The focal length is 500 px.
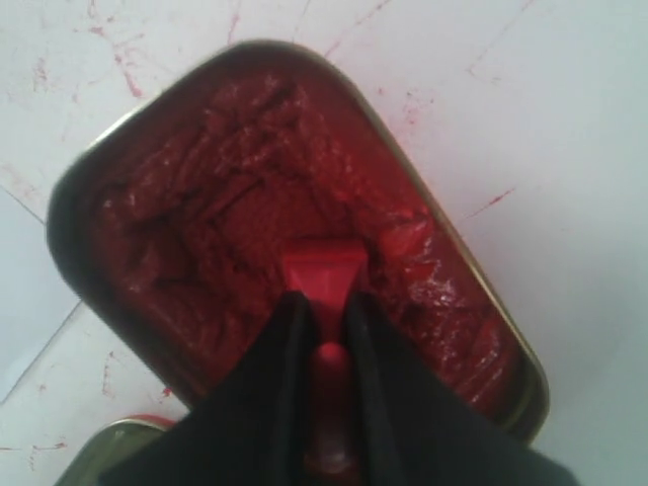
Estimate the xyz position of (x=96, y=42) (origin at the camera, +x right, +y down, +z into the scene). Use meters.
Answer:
(-0.073, -0.059, 0.164)

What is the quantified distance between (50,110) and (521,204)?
156mm

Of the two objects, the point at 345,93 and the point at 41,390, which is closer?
the point at 345,93

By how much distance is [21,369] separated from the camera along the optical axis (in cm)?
19.1

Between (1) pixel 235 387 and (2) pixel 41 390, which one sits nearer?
(1) pixel 235 387

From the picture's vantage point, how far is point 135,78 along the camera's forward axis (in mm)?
163

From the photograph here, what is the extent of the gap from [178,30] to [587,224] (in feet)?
0.451

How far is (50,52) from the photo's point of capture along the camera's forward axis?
0.548 ft

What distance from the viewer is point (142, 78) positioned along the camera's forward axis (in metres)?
0.163

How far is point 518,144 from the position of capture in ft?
0.482

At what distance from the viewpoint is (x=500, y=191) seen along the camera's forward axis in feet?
0.492

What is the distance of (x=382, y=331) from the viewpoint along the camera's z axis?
0.326 ft

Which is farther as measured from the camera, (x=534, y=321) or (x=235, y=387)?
(x=534, y=321)

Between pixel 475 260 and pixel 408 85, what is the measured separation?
0.057 m

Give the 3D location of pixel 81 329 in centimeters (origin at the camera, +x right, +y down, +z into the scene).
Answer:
(-8.7, 3.9, 18.3)

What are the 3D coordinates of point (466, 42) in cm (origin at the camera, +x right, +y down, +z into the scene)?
(4.2, -5.2, 14.6)

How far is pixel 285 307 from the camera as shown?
111mm

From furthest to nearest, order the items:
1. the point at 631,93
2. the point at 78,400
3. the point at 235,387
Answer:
the point at 78,400 > the point at 631,93 > the point at 235,387

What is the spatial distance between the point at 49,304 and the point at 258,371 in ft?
0.433

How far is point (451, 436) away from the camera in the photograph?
67mm

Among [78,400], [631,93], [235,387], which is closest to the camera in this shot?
[235,387]

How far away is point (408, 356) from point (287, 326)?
0.085ft

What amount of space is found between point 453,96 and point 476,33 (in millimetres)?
18
